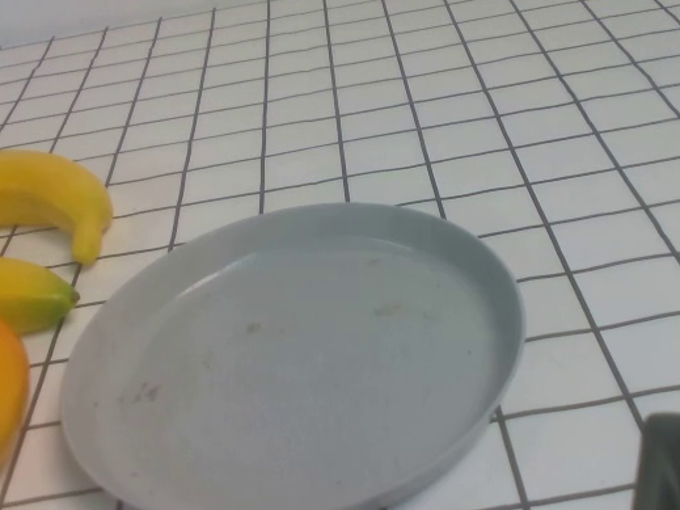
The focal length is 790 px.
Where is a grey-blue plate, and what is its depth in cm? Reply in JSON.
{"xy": [295, 363], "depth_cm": 34.1}
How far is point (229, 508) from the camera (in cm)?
28.9
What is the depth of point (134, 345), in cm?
36.3
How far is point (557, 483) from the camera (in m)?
0.277
